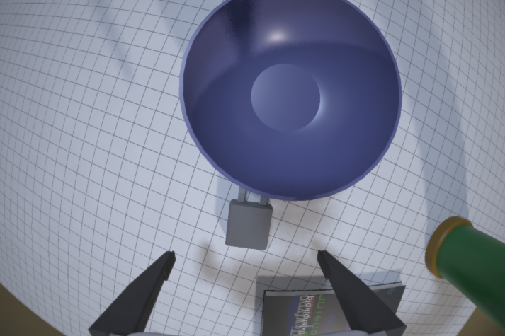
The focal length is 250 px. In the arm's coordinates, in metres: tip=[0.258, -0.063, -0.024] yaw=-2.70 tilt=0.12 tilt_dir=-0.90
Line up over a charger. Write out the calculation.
Charger: pixel (248, 223)
Where the gripper would land: (247, 228)
Gap right in the picture ~ 0.002 m
Gap up in the picture ~ 0.006 m
Picture right, in the arm's axes = (cos(yaw), sin(yaw)) = (cos(-2.70), sin(-2.70)) = (-0.904, -0.427)
Picture up, in the arm's axes = (-sin(yaw), cos(yaw)) = (0.427, -0.904)
Move = gap right * picture right + gap up * picture up = 0.002 * (-0.904, -0.427) + 0.006 * (0.427, -0.904) = (0.001, -0.006) m
New position = tip + move = (0.258, -0.063) + (0.001, -0.006) = (0.259, -0.069) m
Length of the move = sqrt(0.001**2 + (-0.006)**2) = 0.006 m
Lined up before moving (within 0.02 m)? 0.006 < 0.02, so yes
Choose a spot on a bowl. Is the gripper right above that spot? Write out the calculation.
Bowl: pixel (290, 95)
Where the gripper would land: (247, 228)
Gap right in the picture ~ 0.042 m
Gap up in the picture ~ 0.129 m
Picture right, in the arm's axes = (cos(yaw), sin(yaw)) = (cos(-2.70), sin(-2.70)) = (-0.904, -0.427)
Picture up, in the arm's axes = (-sin(yaw), cos(yaw)) = (0.427, -0.904)
Move = gap right * picture right + gap up * picture up = 0.042 * (-0.904, -0.427) + 0.129 * (0.427, -0.904) = (0.017, -0.135) m
New position = tip + move = (0.258, -0.063) + (0.017, -0.135) = (0.275, -0.198) m
Length of the move = sqrt(0.017**2 + (-0.135)**2) = 0.136 m
Lined up (within 0.02 m)? 0.136 >= 0.02, so no
